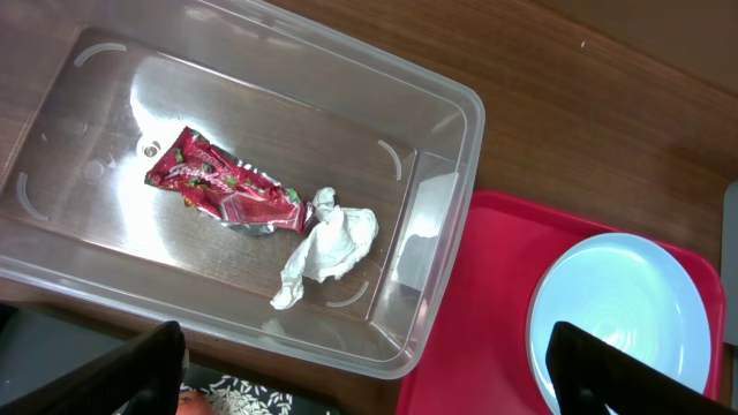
Operator: Any idea how wide the red snack wrapper is?
Robot: Maybe 4.6 cm.
Operator: how far apart the red snack wrapper near [221, 185] and the pale blue plate near [616, 288]
Robot: Close to 36.1 cm.
Operator: Which is nearer in depth, the red snack wrapper or the pale blue plate?
Robot: the red snack wrapper
